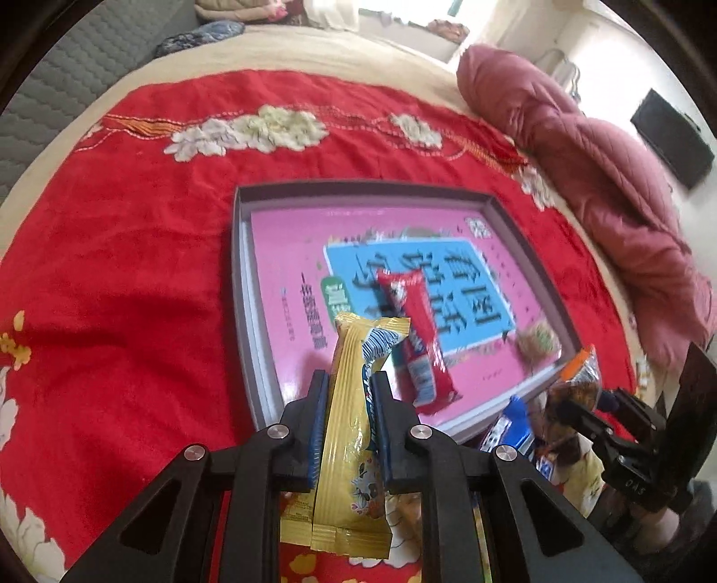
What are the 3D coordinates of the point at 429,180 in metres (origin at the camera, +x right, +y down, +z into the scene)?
(0.097, -0.160, 0.314)

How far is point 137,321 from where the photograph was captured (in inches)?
5.84

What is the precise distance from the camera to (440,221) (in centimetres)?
28.4

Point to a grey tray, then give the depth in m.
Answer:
(240, 278), 0.170 m

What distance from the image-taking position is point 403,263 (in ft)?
0.786

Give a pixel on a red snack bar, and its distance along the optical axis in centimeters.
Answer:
(419, 341), 17.9 centimeters

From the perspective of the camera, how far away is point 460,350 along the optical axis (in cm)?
20.9

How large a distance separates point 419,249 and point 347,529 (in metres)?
0.234

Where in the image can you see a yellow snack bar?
(347,449)

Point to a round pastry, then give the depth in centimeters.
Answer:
[540,343], 20.7 centimeters

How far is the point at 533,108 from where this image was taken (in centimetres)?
47.5

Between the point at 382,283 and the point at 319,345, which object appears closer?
the point at 319,345

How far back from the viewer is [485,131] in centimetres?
42.0

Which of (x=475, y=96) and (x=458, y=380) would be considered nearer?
(x=458, y=380)

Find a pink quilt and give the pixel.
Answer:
(605, 180)

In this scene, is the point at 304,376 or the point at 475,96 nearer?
the point at 304,376

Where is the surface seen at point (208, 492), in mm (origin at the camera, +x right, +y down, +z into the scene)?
(-38, 49, 54)

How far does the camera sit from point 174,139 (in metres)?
0.245

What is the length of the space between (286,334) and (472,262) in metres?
0.201

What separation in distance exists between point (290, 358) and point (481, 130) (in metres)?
0.541

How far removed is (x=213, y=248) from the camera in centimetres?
19.4

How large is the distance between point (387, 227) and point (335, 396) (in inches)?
7.66
